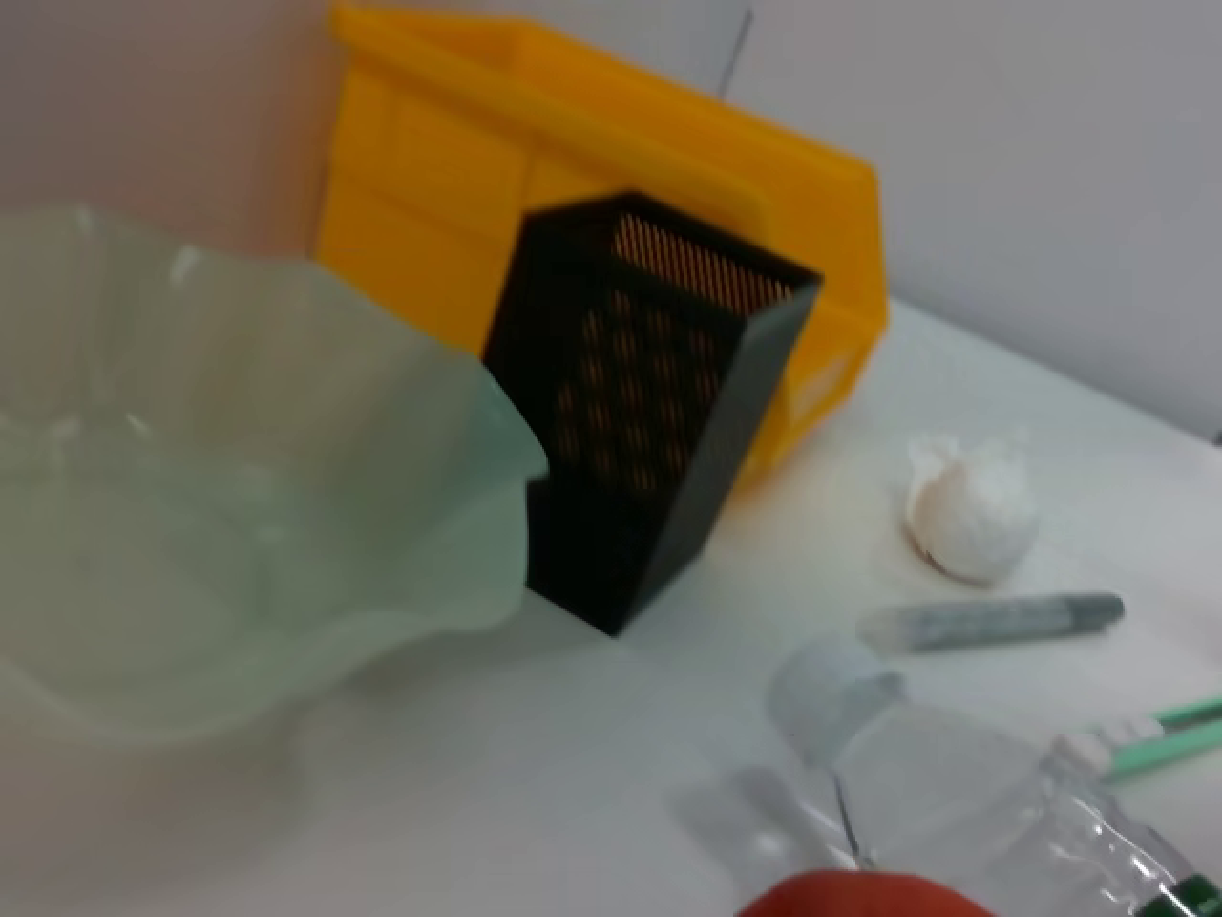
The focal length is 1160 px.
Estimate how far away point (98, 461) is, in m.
0.337
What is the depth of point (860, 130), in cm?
78.4
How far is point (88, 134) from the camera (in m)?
0.380
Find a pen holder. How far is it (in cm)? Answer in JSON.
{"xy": [646, 329], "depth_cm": 31.4}
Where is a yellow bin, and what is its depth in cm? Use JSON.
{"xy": [478, 123], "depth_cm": 41.8}
